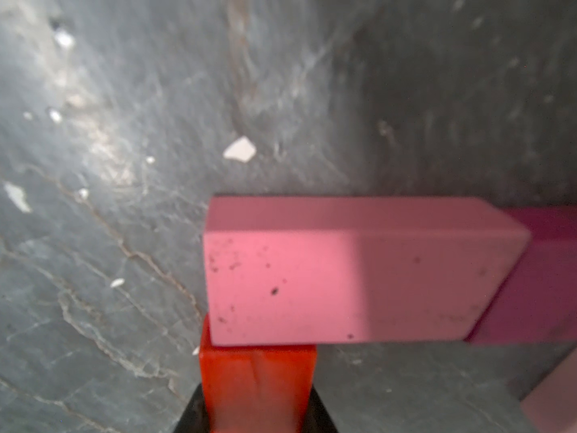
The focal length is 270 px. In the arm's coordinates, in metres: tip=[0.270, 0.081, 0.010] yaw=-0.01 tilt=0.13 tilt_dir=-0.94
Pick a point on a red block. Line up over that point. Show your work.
Red block: at (254, 419)
Going straight down, the gripper lands at: (259, 396)
Offset right in the image: about -0.003 m
Offset up in the image: about 0.010 m, ignoring height (the point only appears below the landing spot because of the viewpoint)
Image right, in the arm's axes = (cos(yaw), sin(yaw)) = (cos(-0.01), sin(-0.01)) = (1.000, -0.010)
Image up, in the arm's axes = (-sin(yaw), cos(yaw)) = (0.010, 1.000)
Move = offset right * image right + offset up * image up = -0.003 * (1.000, -0.010) + 0.010 * (0.010, 1.000) = (-0.003, 0.010) m
Target = tip + move = (0.270, 0.081) + (-0.003, 0.010) = (0.267, 0.091) m
Distance to move = sqrt((-0.003)^2 + 0.010^2) = 0.010 m
Lined up already (within 0.02 m)? 0.010 < 0.02, so yes
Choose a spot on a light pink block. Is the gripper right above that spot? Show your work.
Light pink block: at (345, 272)
Going straight down, the gripper lands at: (259, 396)
Offset right in the image: about 0.015 m
Offset up in the image: about 0.061 m
Image right, in the arm's axes = (cos(yaw), sin(yaw)) = (cos(-0.01), sin(-0.01)) = (1.000, -0.010)
Image up, in the arm's axes = (-sin(yaw), cos(yaw)) = (0.010, 1.000)
Move = offset right * image right + offset up * image up = 0.015 * (1.000, -0.010) + 0.061 * (0.010, 1.000) = (0.016, 0.061) m
Target = tip + move = (0.270, 0.081) + (0.016, 0.061) = (0.286, 0.142) m
Distance to move = sqrt(0.016^2 + 0.061^2) = 0.063 m
Lined up (within 0.02 m)? 0.063 >= 0.02, so no
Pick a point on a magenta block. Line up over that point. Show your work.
Magenta block: at (576, 284)
Going straight down, the gripper lands at: (259, 396)
Offset right in the image: about 0.064 m
Offset up in the image: about 0.057 m
Image right, in the arm's axes = (cos(yaw), sin(yaw)) = (cos(-0.01), sin(-0.01)) = (1.000, -0.010)
Image up, in the arm's axes = (-sin(yaw), cos(yaw)) = (0.010, 1.000)
Move = offset right * image right + offset up * image up = 0.064 * (1.000, -0.010) + 0.057 * (0.010, 1.000) = (0.065, 0.056) m
Target = tip + move = (0.270, 0.081) + (0.065, 0.056) = (0.335, 0.137) m
Distance to move = sqrt(0.065^2 + 0.056^2) = 0.086 m
Lined up already (within 0.02 m)? 0.086 >= 0.02, so no
